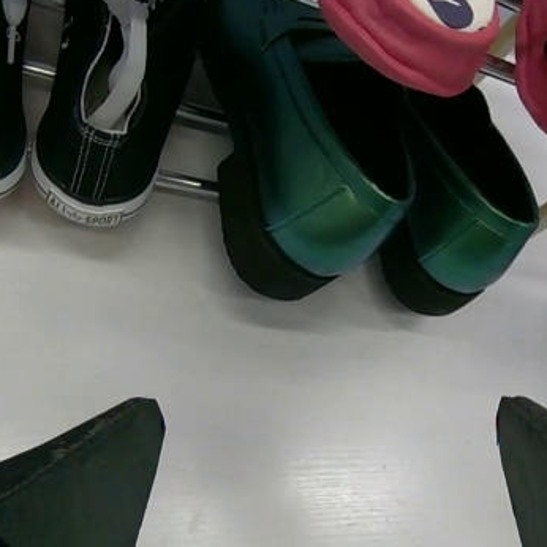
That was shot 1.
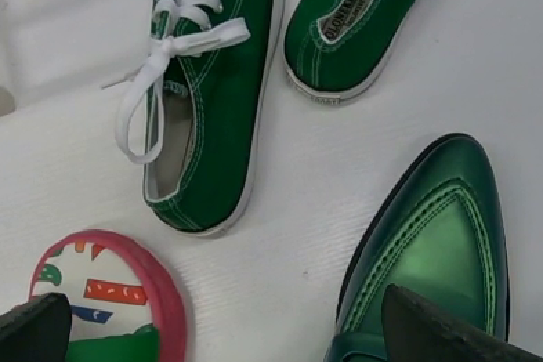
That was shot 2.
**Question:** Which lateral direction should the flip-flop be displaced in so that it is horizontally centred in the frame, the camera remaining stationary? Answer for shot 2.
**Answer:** Right.

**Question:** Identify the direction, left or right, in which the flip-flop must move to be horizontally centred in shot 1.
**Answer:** Left.

